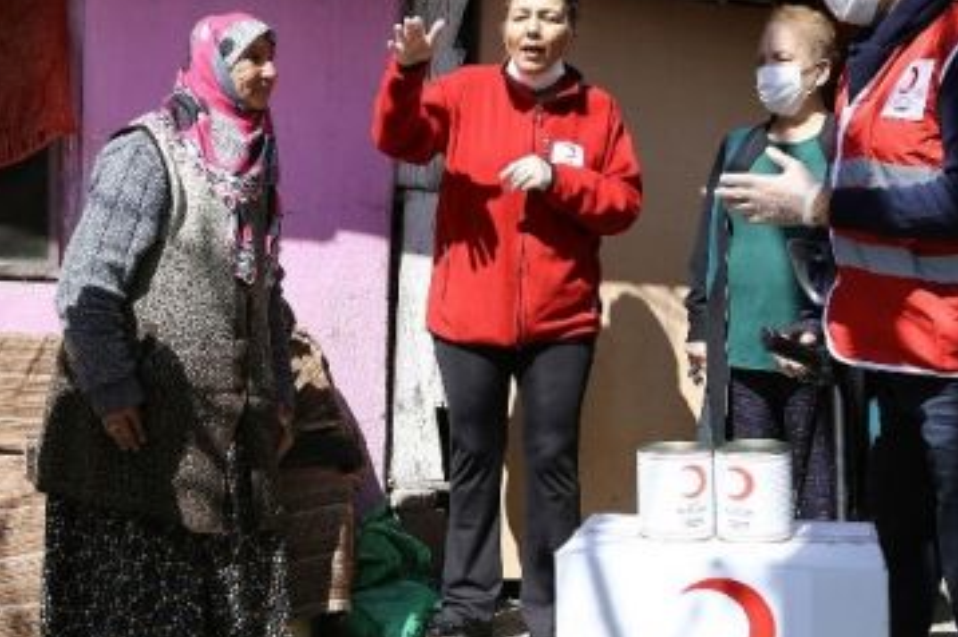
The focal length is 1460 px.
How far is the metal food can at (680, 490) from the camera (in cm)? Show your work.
Edges: (676, 440), (676, 540)
Physical size ~ 17.6 cm
Size in the image = 540 - 440 = 100 px
Depth = focal length * physical size / size in the image = 1460 * 17.6 / 100 = 257.0 cm
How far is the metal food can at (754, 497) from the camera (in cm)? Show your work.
Edges: (754, 439), (754, 542)
Physical size ~ 18.1 cm
Size in the image = 542 - 439 = 103 px
Depth = focal length * physical size / size in the image = 1460 * 18.1 / 103 = 256.6 cm
